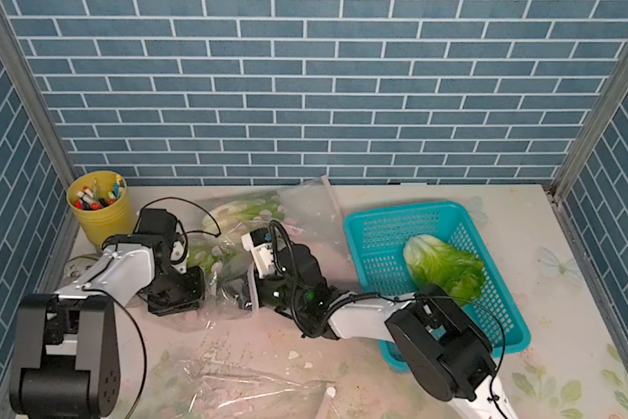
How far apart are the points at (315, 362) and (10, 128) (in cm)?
75.2
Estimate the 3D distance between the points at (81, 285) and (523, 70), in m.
0.923
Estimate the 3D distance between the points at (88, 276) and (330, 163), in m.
0.730
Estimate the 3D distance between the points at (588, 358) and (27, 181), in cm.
117.7
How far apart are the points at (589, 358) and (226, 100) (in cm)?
88.5
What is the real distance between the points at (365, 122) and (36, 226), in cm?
75.4
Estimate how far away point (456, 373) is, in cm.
63.3
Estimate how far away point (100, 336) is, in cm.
51.6
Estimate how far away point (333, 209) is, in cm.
117.1
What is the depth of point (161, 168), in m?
1.229
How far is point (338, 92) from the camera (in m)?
1.066
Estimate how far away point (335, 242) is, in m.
1.062
